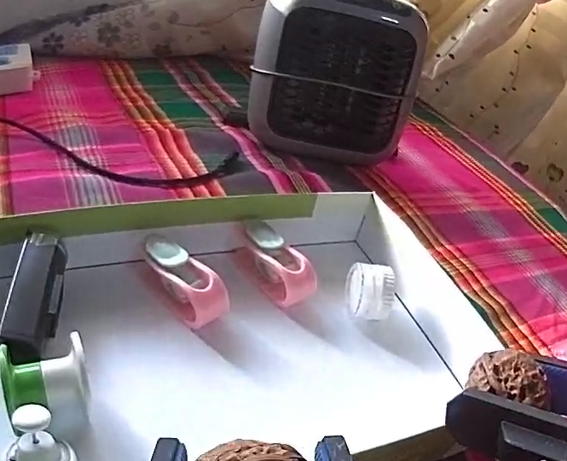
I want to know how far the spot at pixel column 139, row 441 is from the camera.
About 17.7 centimetres
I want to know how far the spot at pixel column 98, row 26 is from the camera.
About 48.7 centimetres
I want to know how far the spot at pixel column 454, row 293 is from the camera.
About 24.0 centimetres
